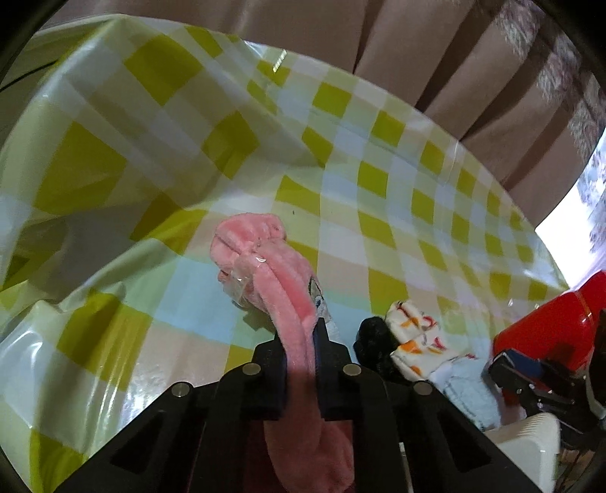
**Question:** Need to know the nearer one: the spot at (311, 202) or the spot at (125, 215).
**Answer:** the spot at (125, 215)

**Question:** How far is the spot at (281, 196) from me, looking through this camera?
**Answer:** 26.4 centimetres

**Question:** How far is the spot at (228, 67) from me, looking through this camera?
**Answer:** 18.8 centimetres

